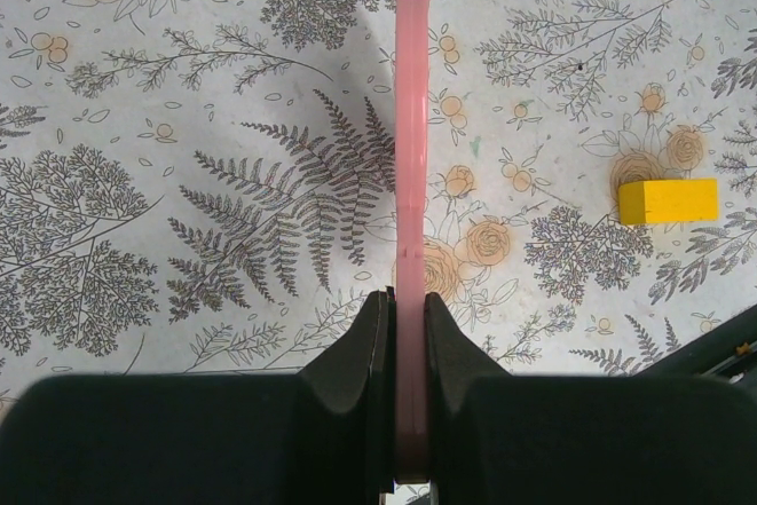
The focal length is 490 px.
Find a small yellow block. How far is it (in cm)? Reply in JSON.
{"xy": [652, 200], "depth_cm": 28.4}
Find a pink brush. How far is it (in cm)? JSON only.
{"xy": [412, 378], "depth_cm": 11.3}
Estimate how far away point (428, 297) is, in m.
0.14
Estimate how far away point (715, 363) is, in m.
0.32
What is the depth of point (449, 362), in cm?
8.8
